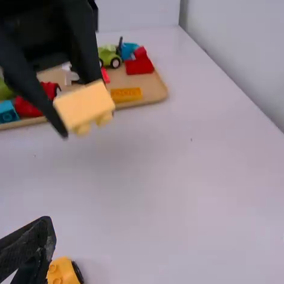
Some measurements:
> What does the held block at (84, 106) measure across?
24 mm
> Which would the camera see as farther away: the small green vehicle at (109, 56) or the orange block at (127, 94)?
the small green vehicle
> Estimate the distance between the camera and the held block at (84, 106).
151 mm
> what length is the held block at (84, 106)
34 mm
